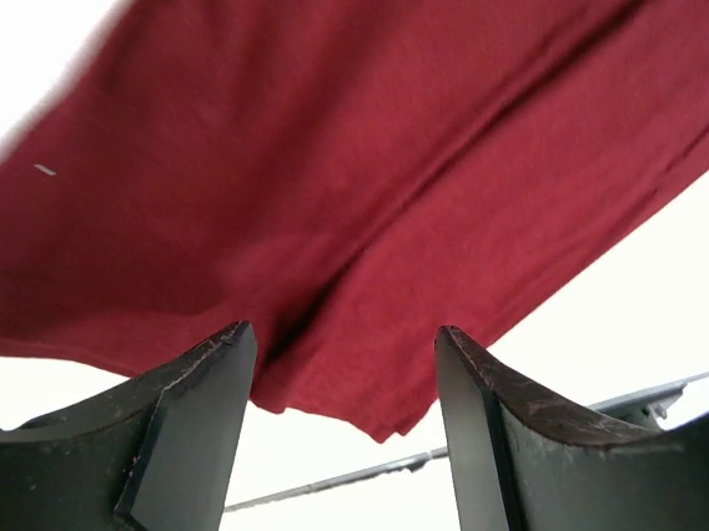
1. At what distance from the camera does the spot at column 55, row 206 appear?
The distance from the camera to the spot at column 55, row 206 is 127 mm.
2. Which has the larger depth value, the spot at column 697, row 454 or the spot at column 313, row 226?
Looking at the spot at column 697, row 454 and the spot at column 313, row 226, the one further back is the spot at column 313, row 226.
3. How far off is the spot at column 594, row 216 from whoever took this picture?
The distance from the camera to the spot at column 594, row 216 is 236 mm.
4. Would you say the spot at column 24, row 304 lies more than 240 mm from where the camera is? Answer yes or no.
no
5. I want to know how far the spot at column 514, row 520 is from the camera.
Looking through the camera, the spot at column 514, row 520 is about 71 mm away.
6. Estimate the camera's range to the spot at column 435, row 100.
The distance from the camera to the spot at column 435, row 100 is 153 mm.
